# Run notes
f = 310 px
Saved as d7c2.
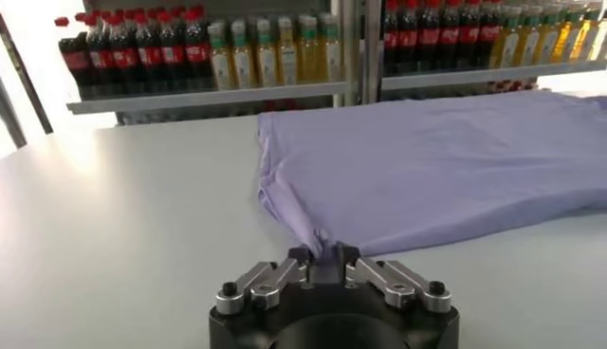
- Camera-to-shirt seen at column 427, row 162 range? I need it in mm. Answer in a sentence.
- The estimated depth of the shirt seen at column 427, row 162 from the camera is 367 millimeters.
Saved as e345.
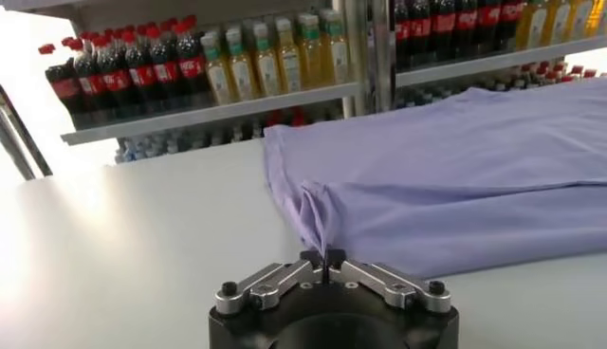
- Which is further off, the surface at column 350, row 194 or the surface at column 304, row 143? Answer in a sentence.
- Out of the surface at column 350, row 194 and the surface at column 304, row 143, the one further from the camera is the surface at column 304, row 143.
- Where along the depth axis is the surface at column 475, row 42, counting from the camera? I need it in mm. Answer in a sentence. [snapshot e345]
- The surface at column 475, row 42 lies at roughly 970 millimeters from the camera.
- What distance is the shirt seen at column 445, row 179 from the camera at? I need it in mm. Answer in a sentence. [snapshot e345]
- From the lens, the shirt seen at column 445, row 179 is about 306 millimeters away.
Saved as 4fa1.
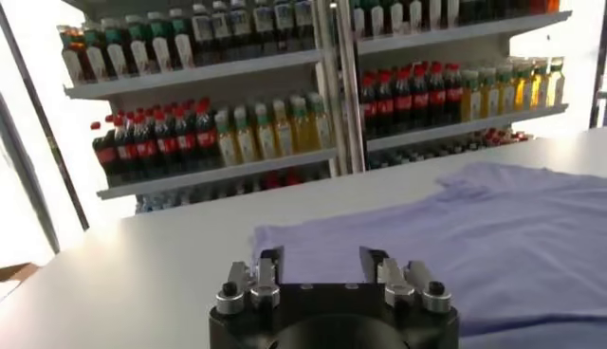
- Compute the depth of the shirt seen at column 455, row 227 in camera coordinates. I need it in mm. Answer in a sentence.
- The shirt seen at column 455, row 227 lies at roughly 424 millimeters from the camera.
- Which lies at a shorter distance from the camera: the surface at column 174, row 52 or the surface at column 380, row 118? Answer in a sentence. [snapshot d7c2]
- Out of the surface at column 174, row 52 and the surface at column 380, row 118, closest to the camera is the surface at column 380, row 118.
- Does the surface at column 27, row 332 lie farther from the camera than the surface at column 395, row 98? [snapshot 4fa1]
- nope
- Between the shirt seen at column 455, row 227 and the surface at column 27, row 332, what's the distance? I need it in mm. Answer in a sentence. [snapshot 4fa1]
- The direct distance between the shirt seen at column 455, row 227 and the surface at column 27, row 332 works out to 541 millimeters.
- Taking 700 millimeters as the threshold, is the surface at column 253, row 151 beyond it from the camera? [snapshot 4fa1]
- yep
